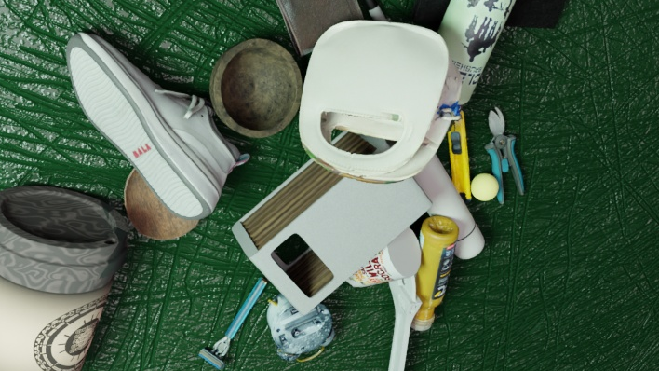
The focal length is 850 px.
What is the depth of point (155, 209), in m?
1.10
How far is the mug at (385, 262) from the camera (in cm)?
120.1
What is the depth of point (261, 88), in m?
1.05
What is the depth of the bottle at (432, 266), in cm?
124.3
